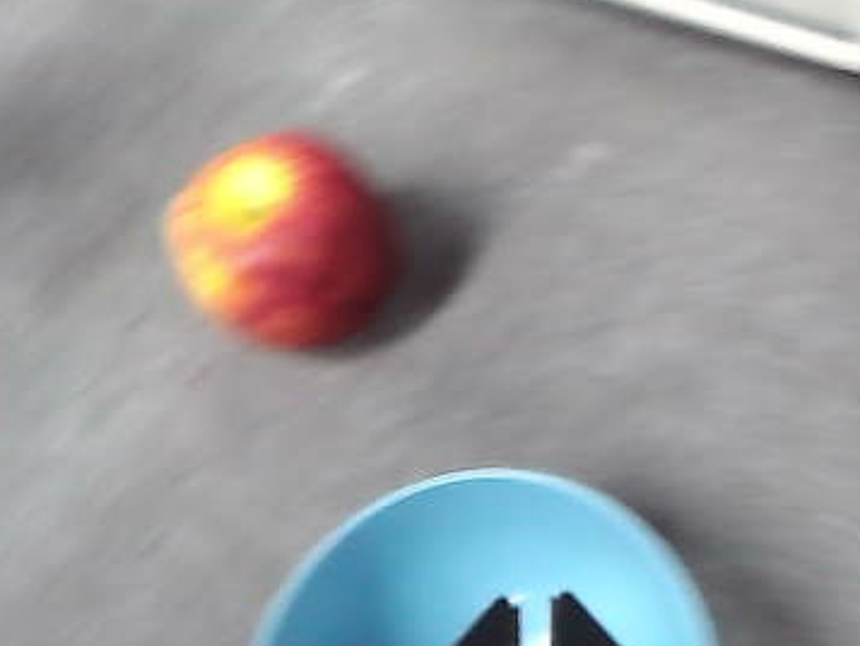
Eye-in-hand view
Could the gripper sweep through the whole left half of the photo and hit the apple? yes
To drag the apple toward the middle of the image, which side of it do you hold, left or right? right
